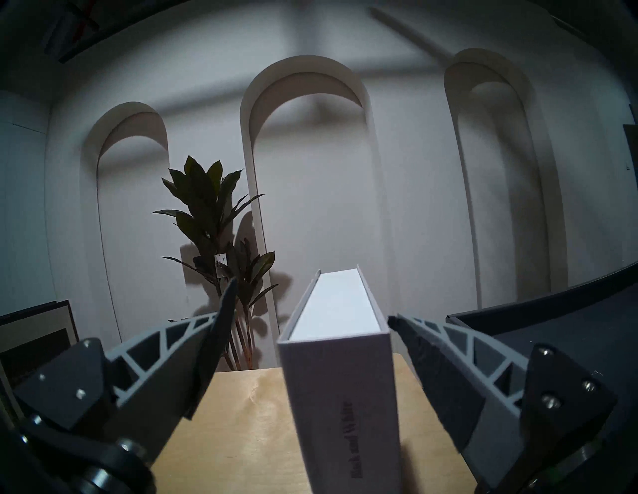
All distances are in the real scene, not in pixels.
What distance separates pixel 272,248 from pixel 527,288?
Close to 1.87m.

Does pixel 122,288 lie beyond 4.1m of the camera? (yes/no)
no

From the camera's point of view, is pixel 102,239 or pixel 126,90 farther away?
Pixel 102,239, I'd say.

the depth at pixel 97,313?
That's 1.51m.

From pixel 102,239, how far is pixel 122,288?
Somewhere around 0.42m.

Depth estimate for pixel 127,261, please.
1.65m, roughly.

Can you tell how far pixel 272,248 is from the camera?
That's 1.64m.

